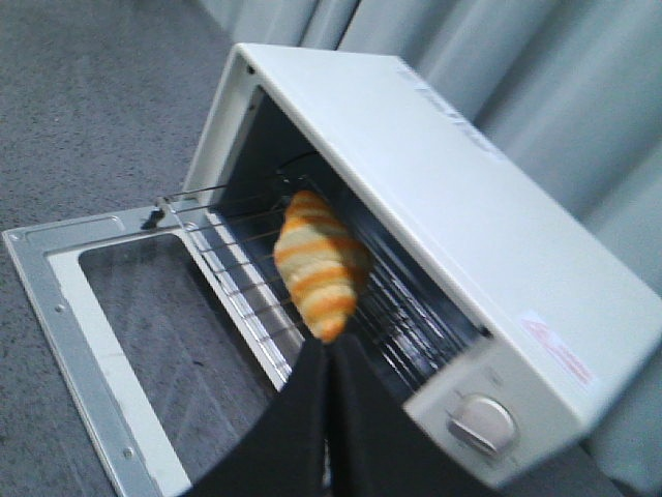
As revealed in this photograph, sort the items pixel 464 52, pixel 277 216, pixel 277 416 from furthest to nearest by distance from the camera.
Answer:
pixel 464 52, pixel 277 216, pixel 277 416

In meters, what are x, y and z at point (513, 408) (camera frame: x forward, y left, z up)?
(0.290, -0.102, -0.097)

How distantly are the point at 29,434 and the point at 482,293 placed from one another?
11.81 inches

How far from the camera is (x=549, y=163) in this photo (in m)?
0.545

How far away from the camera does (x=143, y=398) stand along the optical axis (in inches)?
13.55

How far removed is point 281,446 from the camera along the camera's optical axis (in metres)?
0.071

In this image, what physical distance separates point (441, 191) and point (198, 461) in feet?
0.858

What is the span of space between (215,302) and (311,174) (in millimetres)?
164

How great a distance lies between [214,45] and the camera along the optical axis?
84.5 centimetres

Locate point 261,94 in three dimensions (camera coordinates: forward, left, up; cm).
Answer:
(41.1, 6.0, 11.6)

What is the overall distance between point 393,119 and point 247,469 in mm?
384

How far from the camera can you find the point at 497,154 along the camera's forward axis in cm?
46.9

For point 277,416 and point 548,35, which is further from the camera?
point 548,35

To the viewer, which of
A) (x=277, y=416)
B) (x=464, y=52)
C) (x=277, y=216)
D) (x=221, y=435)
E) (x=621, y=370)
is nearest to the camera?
(x=277, y=416)

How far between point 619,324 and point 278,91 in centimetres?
28.6

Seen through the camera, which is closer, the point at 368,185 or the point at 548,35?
the point at 368,185

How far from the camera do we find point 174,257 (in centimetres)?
48.9

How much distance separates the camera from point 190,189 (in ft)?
1.584

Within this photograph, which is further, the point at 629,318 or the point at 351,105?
the point at 351,105

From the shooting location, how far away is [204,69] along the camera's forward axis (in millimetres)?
771

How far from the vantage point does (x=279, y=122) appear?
1.494 ft

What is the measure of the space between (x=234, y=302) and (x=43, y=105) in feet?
1.090

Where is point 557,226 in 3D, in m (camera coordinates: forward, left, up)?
(0.414, -0.180, 0.009)
